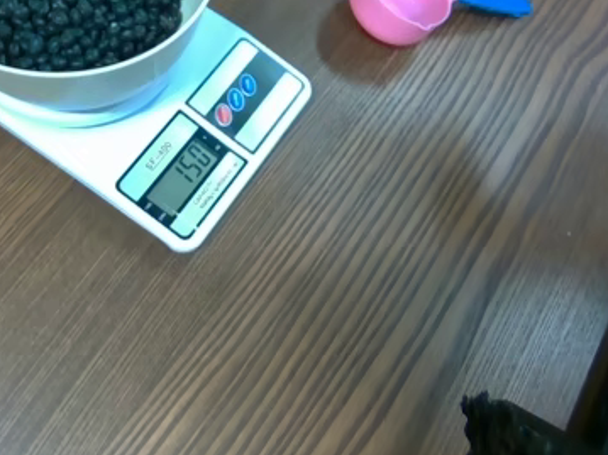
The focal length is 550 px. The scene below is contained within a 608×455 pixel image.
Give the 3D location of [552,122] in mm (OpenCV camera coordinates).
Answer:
(182, -78, 438)

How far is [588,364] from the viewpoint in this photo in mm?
382

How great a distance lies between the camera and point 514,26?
18.13 inches

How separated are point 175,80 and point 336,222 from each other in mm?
139

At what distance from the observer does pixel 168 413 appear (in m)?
0.304

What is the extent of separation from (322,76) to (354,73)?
0.025 meters

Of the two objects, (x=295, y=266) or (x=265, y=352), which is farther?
(x=295, y=266)

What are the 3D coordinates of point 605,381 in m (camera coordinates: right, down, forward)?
(0.189, 0.098, 0.377)

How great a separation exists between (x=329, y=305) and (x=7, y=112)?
23.1 centimetres

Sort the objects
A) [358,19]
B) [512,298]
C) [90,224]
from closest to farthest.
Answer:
[90,224], [512,298], [358,19]

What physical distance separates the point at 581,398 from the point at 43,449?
1.077 ft

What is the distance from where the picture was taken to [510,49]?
0.452 m

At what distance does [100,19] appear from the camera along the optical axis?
30.6 cm

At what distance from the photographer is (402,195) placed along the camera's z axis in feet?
1.269

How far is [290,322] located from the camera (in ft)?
1.114

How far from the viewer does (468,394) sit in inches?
13.93

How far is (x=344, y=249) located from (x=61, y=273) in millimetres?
178

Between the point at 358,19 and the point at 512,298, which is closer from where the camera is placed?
the point at 512,298

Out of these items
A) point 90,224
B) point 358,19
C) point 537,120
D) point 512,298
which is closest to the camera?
point 90,224

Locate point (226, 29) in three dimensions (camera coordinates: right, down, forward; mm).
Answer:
(-53, -134, 368)

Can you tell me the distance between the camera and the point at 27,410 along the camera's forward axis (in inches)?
11.24

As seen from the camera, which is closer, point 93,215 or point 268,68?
point 93,215

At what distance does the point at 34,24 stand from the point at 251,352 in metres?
0.232
